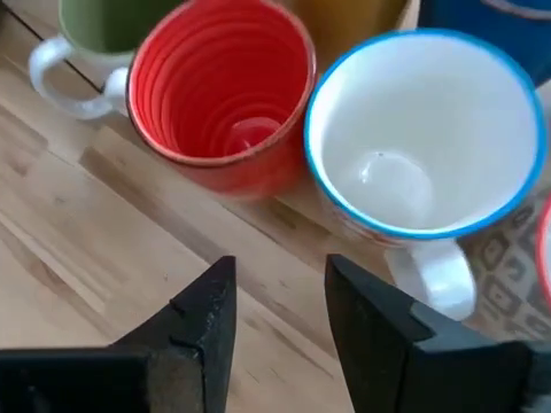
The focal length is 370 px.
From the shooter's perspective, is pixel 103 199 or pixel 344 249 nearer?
pixel 344 249

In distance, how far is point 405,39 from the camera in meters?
0.154

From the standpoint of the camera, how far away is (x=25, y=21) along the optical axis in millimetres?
388

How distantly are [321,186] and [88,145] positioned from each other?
0.280m

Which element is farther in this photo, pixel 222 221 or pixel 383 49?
pixel 222 221

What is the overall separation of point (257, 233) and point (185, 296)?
0.221 m

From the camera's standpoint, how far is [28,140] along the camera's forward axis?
1.150 feet

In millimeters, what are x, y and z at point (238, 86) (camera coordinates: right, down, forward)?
(-23, -72, 224)

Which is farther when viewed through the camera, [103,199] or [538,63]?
[103,199]

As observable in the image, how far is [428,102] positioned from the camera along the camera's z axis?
15.4 centimetres

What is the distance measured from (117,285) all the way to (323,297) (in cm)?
16.9

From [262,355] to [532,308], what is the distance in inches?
7.32

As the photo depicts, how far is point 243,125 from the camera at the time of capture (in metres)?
0.254

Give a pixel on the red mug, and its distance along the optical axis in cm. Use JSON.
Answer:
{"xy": [224, 92], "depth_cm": 22.6}

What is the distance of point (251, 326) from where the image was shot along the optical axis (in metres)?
0.281

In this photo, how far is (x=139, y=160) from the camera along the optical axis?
328 mm

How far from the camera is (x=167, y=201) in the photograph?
1.033 ft

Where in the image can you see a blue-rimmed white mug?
[425,127]

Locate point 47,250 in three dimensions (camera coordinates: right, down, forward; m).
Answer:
(-0.205, 0.040, 0.319)
